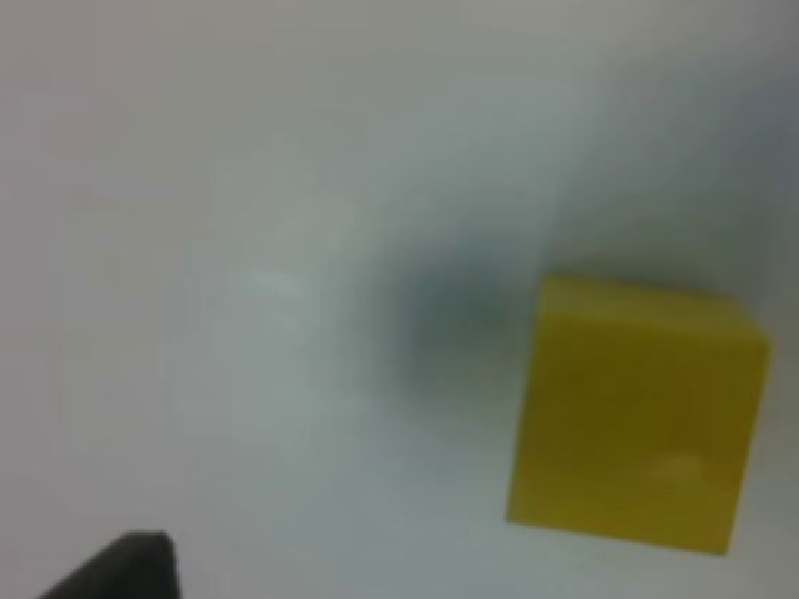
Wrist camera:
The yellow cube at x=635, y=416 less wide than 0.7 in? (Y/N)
N
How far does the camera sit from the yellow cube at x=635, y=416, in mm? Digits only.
142
